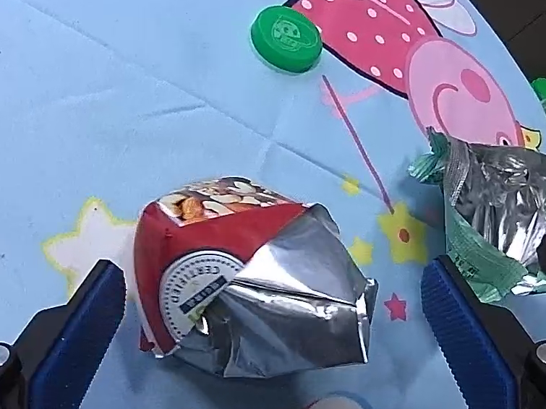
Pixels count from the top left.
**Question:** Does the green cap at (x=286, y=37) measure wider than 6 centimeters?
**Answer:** no

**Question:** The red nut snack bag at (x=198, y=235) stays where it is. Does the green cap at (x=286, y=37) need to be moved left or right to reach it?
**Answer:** left

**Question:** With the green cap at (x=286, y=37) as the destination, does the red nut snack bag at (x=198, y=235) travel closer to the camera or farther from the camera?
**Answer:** farther

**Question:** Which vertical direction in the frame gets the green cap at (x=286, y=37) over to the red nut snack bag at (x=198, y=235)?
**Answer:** down

